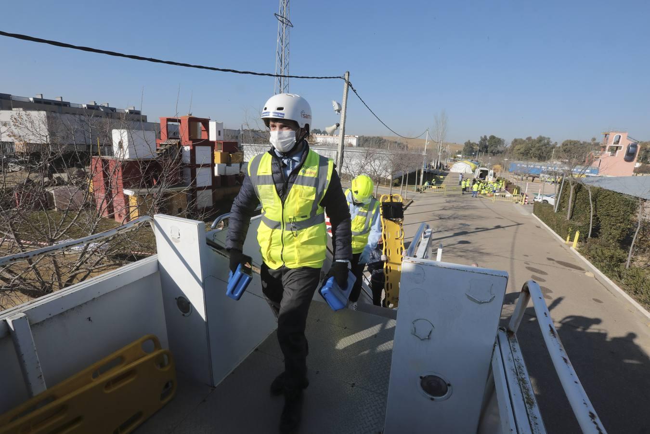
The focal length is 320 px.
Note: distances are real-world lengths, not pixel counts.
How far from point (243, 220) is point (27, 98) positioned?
5856cm

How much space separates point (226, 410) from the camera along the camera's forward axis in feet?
7.82

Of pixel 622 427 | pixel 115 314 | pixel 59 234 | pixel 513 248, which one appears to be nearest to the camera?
pixel 115 314

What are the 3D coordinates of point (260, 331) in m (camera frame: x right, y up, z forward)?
(-0.63, -1.11, 3.16)

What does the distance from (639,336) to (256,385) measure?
8.10 meters

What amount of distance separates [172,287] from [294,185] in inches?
50.0

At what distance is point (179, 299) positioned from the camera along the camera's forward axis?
2520 millimetres

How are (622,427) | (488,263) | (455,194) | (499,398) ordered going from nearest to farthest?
(499,398) < (622,427) < (488,263) < (455,194)

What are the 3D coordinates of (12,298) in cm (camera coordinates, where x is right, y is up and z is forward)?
(-684, -178, 712)

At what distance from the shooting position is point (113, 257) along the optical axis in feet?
21.7

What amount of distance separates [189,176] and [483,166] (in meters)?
65.0

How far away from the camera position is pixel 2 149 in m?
5.14

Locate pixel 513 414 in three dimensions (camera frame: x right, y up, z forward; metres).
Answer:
(0.72, -0.75, 1.23)

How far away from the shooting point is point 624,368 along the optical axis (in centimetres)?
549

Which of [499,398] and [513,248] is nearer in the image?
[499,398]

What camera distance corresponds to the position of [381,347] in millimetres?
3170

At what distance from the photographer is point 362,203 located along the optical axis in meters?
4.48

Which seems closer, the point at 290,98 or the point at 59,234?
the point at 290,98

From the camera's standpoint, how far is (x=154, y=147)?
1485 cm

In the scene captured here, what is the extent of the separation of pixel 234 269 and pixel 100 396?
107cm

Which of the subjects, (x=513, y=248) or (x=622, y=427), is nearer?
(x=622, y=427)

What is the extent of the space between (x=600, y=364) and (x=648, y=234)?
894 centimetres

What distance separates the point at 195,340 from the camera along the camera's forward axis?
8.32ft
